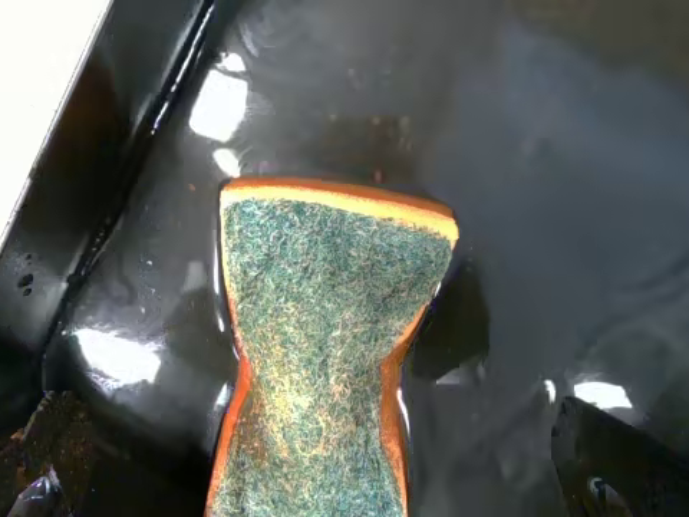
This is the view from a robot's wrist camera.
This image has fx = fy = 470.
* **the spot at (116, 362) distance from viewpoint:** 13.8 centimetres
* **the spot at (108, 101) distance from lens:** 11.3 centimetres
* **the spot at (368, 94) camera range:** 12.4 centimetres
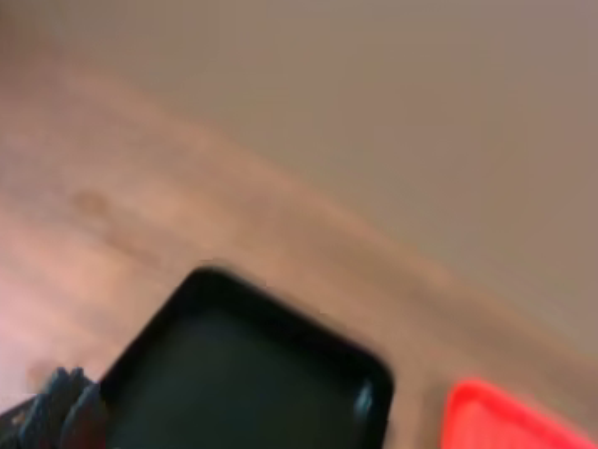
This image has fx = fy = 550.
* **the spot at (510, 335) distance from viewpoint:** 60.3 centimetres
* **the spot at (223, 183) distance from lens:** 59.8 centimetres
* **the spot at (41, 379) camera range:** 36.4 centimetres
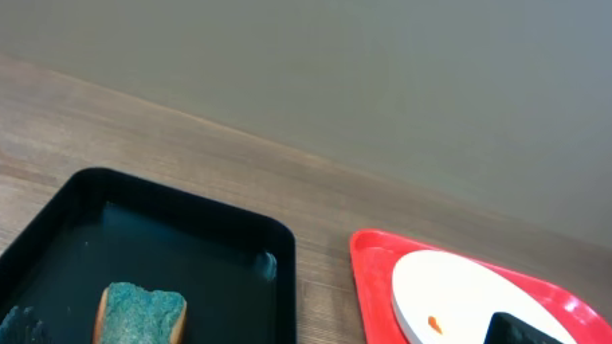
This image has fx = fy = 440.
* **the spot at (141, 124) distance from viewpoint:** 51.1 centimetres
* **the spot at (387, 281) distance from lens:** 41.8 centimetres
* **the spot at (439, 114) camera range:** 60.6 centimetres
